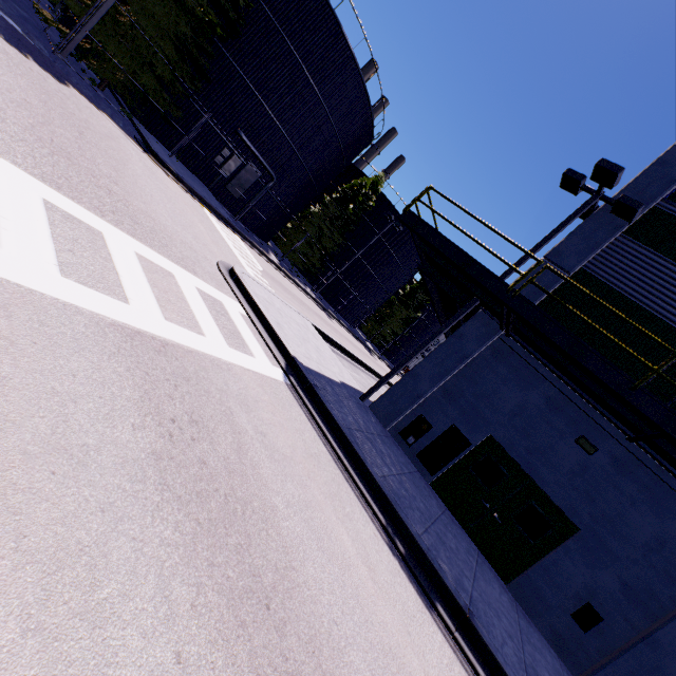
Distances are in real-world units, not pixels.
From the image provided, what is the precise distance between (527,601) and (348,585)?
7.52m

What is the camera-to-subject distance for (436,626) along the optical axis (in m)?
4.94

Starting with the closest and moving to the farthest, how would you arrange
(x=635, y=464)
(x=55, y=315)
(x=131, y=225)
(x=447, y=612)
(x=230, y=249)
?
(x=55, y=315)
(x=447, y=612)
(x=131, y=225)
(x=635, y=464)
(x=230, y=249)

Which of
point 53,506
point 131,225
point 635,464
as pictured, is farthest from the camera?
point 635,464

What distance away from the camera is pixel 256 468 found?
4172mm

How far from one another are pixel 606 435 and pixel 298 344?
861 centimetres

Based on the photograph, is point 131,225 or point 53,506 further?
point 131,225

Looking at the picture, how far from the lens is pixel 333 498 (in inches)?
207

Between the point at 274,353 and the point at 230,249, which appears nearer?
the point at 274,353

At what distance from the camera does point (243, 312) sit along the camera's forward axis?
8688 mm

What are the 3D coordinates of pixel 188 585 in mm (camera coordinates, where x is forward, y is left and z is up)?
(2447, 1082, -1793)

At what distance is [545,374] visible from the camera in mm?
9906

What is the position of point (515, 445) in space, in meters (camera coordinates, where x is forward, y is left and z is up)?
(9.66, -5.08, -3.06)

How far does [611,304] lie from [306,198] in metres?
23.1

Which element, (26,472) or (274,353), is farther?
(274,353)

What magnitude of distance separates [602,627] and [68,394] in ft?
38.1

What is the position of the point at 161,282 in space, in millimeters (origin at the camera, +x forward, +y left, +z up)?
(5898, 3087, 968)

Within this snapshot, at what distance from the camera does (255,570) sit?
3.03 meters

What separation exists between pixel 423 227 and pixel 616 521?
894 centimetres

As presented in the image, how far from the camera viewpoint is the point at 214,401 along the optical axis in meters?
4.51

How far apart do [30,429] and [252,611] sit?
7.11 ft

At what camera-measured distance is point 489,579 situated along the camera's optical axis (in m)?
8.06

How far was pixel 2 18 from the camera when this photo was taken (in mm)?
10805
